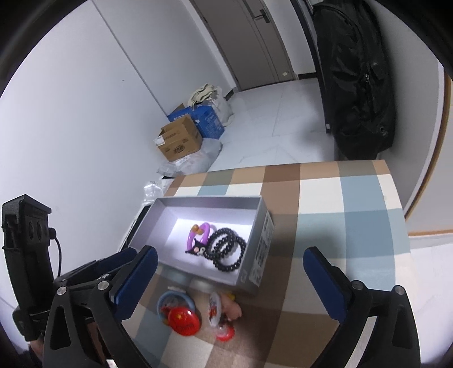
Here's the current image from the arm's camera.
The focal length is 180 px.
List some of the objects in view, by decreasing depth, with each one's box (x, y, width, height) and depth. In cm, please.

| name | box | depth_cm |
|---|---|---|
| white plastic bag | [201, 86, 32, 41] | 143.2 |
| blue box | [167, 105, 57, 34] | 122.1 |
| white plastic bag | [157, 138, 65, 39] | 108.7 |
| brown cardboard box | [154, 115, 48, 46] | 104.6 |
| white plastic bag | [144, 179, 30, 26] | 104.1 |
| gray cardboard box | [129, 196, 145, 98] | 28.4 |
| purple hair tie | [187, 222, 23, 29] | 25.7 |
| black beaded bracelet | [203, 228, 43, 44] | 23.0 |
| blue hair tie | [157, 290, 39, 34] | 19.1 |
| red round charm | [168, 307, 32, 29] | 16.4 |

